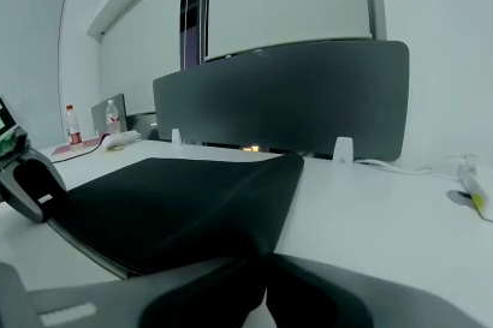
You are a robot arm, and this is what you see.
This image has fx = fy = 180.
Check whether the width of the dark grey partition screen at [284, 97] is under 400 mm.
yes
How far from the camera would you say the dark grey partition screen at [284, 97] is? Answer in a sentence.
The camera is separated from the dark grey partition screen at [284, 97] by 37.9 cm.
